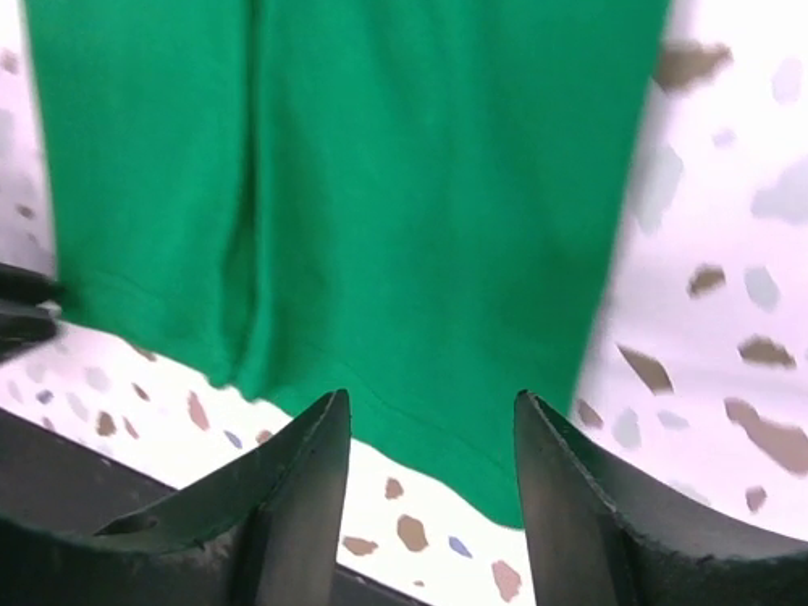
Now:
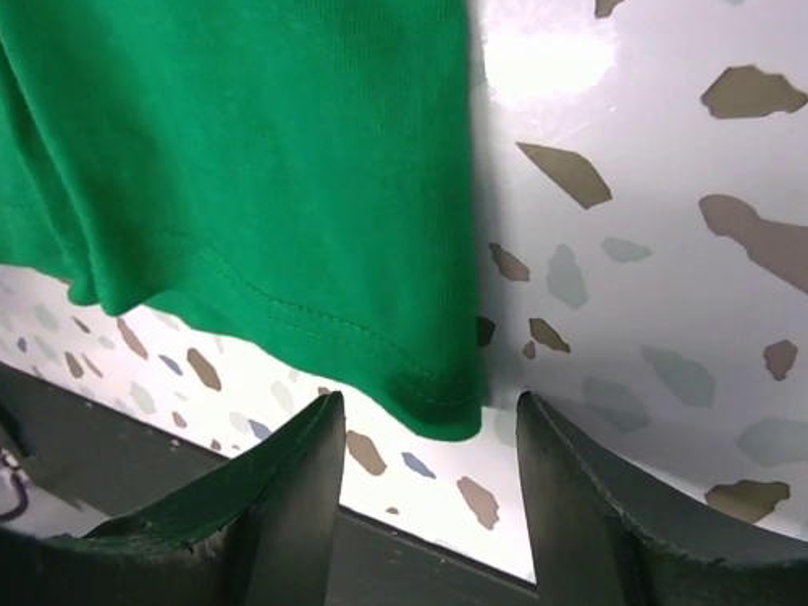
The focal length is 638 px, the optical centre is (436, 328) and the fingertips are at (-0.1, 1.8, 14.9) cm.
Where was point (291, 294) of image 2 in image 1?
[411, 408]
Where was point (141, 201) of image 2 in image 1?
[300, 321]
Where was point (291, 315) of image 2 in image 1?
[404, 423]
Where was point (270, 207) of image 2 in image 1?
[423, 350]
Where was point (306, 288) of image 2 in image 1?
[426, 406]
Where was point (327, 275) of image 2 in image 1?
[451, 401]
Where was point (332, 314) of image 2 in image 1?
[441, 427]
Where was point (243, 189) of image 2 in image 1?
[405, 334]
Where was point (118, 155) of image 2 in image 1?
[298, 288]
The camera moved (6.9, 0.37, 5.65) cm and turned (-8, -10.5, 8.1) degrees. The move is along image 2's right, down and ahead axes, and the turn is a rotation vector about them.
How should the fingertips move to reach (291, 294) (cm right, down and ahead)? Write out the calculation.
Same point in image 1: (411, 408)
Lens distortion: small
With the camera's turn undone = (411, 408) rotated by (8, 10.5, -8.1) degrees = (533, 313)
Shift in x = 533 - 291 = 242 px
Pixels from centre = 533 - 436 = 97 px
Depth = (focal length * move right - pixels from centre * move ahead) / shift = (638 * 6.9 - 97 * 5.65) / 242 = (4402.2 - 548.05) / 242 = 3854.15 / 242 = 15.9 cm
Right of the camera = (x - centre x) * depth / focal length = (291 - 436) * 15.9 / 638 = -3.6 cm
Down from the camera = (y - centre y) * depth / focal length = (294 - 328) * 15.9 / 638 = -0.8 cm
Offset = (right, down, depth) - fingertips = (-3.6, -0.8, 15.9) - (-0.1, 1.8, 14.9) = (-3.5, -2.6, 1.0) cm
Between the fingers? no
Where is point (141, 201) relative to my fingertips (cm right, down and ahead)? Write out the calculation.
Same point in image 1: (300, 321)
Lens distortion: small
With the camera's turn undone = (300, 321) rotated by (8, 10.5, -8.1) degrees = (412, 243)
Shift in x = 412 - 141 = 271 px
Pixels from centre = 412 - 436 = -24 px
Depth = (focal length * move right - pixels from centre * move ahead) / shift = (638 * 6.9 - (-24) * 5.65) / 271 = (4402.2 - (-135.6)) / 271 = 4537.8 / 271 = 16.7 cm
Right of the camera = (x - centre x) * depth / focal length = (141 - 436) * 16.7 / 638 = -7.7 cm
Down from the camera = (y - centre y) * depth / focal length = (201 - 328) * 16.7 / 638 = -3.3 cm
Offset = (right, down, depth) - fingertips = (-7.7, -3.3, 16.7) - (-0.1, 1.8, 14.9) = (-7.6, -5.1, 1.8) cm
Between the fingers? no
